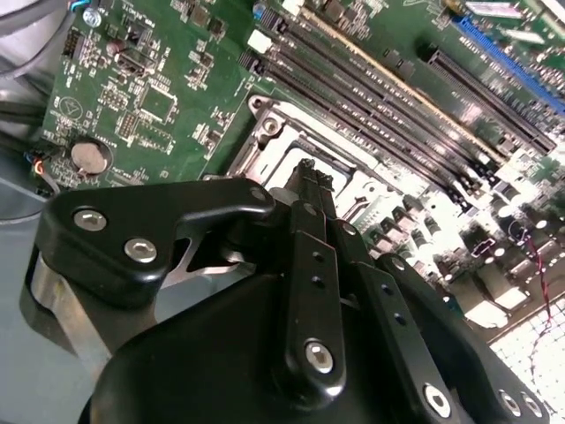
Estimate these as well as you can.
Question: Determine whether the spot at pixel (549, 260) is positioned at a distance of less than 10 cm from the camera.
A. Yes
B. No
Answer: B.

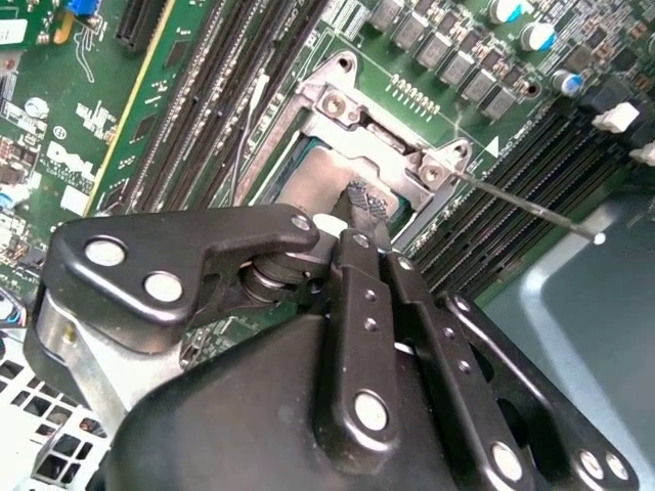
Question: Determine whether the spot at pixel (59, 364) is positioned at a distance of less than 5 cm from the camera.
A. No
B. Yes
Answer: A.

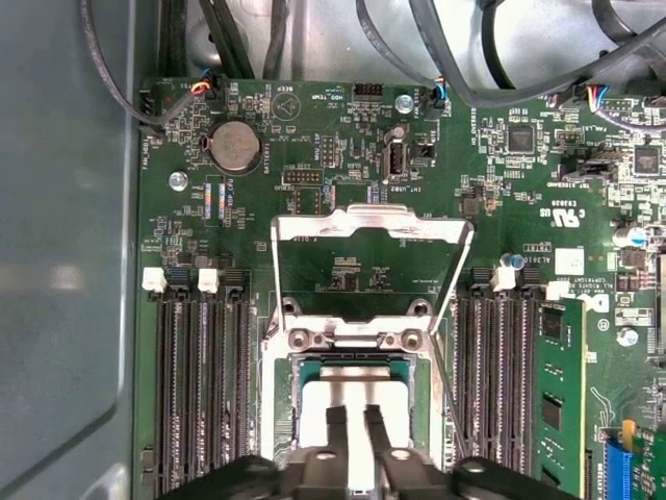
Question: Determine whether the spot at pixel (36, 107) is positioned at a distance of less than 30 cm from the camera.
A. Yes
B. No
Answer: A.

